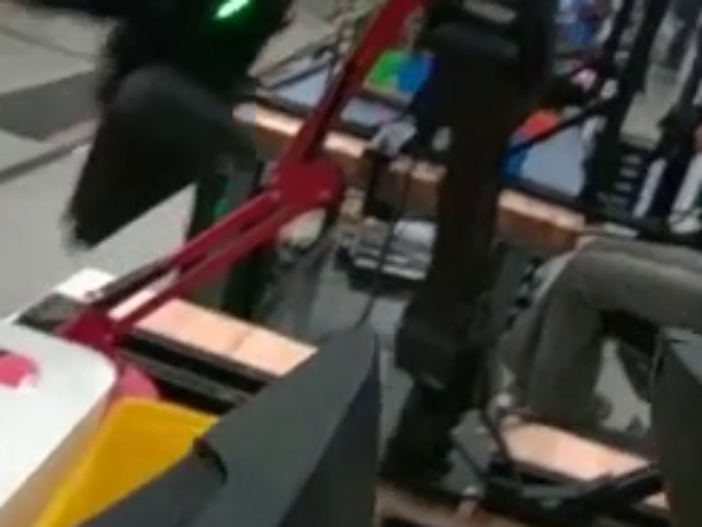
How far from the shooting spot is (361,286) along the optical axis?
2.781 m

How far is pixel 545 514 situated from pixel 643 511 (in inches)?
3.70

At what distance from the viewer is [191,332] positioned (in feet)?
3.120

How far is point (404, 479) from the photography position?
80.5 cm

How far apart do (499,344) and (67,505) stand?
1.457ft

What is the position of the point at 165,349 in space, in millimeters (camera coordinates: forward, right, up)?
(909, -172, -80)

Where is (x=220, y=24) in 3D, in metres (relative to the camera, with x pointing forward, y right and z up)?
(0.407, -0.056, 0.104)

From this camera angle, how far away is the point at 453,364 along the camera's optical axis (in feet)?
2.470

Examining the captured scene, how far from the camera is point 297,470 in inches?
2.80

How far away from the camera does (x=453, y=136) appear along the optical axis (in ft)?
1.969

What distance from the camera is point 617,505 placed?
0.798 meters

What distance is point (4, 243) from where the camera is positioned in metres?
3.001

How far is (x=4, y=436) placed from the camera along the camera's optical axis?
0.481 metres

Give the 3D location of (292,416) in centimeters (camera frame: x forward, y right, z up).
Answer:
(8.1, -0.5, -1.3)
